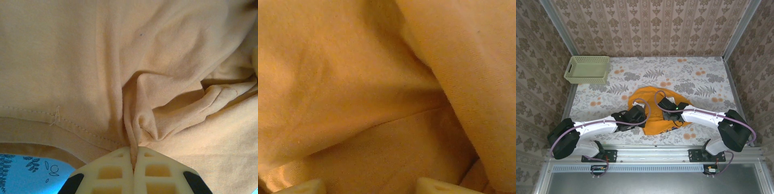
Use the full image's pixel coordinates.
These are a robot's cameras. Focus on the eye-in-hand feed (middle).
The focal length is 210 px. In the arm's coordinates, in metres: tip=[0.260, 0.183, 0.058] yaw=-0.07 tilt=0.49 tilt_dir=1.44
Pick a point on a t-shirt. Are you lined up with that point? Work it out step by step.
T-shirt: at (329, 75)
Going straight down, the gripper lands at: (371, 187)
Error right in the picture ~ -0.016 m
Error up in the picture ~ 0.048 m
Picture right, in the arm's axes = (cos(yaw), sin(yaw)) = (cos(-0.07), sin(-0.07)) = (0.998, -0.070)
Picture up, in the arm's axes = (-sin(yaw), cos(yaw)) = (0.070, 0.998)
Move = error right * picture right + error up * picture up = -0.016 * (0.998, -0.070) + 0.048 * (0.070, 0.998) = (-0.013, 0.049) m
Goal = tip + move = (0.260, 0.183) + (-0.013, 0.049) = (0.247, 0.232) m
Distance to move = sqrt((-0.013)**2 + 0.049**2) = 0.051 m
Lined up (within 0.02 m)? 0.051 >= 0.02, so no
